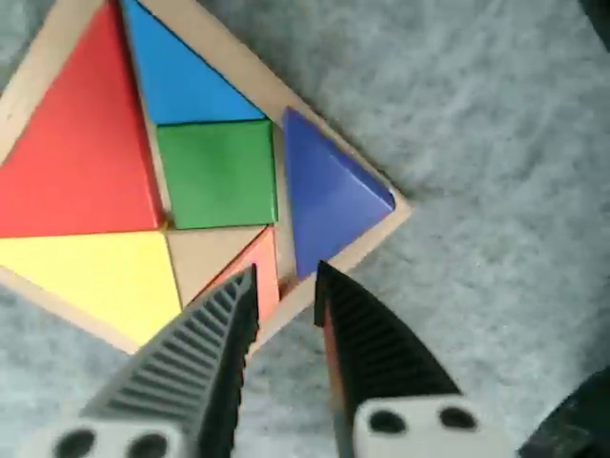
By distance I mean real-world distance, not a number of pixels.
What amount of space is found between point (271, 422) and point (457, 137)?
0.511 feet

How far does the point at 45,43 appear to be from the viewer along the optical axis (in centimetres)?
11.5

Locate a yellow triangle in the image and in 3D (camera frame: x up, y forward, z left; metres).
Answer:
(105,277), at (-0.016, 0.154, 0.071)

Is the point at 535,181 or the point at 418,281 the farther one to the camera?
the point at 418,281

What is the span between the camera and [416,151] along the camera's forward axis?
13.8 centimetres

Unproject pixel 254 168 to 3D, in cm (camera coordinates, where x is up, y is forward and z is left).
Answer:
(2.0, 13.4, 1.6)

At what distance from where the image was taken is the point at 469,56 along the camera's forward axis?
4.87 inches

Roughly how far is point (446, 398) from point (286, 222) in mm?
84

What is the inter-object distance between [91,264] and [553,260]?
170mm

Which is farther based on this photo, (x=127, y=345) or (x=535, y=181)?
(x=127, y=345)

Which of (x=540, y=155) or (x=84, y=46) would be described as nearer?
(x=84, y=46)

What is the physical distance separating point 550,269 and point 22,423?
24.6 centimetres

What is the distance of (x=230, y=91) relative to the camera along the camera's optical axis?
0.124 metres

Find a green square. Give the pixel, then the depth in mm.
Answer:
(219,172), 135 mm

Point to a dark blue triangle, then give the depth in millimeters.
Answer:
(329, 192), 138 millimeters

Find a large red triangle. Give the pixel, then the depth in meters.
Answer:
(80,162), 0.131 meters

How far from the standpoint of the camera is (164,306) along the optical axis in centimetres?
16.2

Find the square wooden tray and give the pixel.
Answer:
(396, 212)

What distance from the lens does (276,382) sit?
0.196 m

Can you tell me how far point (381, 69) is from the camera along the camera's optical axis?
0.410 feet

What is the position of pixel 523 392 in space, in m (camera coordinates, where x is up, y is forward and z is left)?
(-0.075, 0.203, -0.103)

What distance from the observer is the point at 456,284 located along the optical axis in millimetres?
169
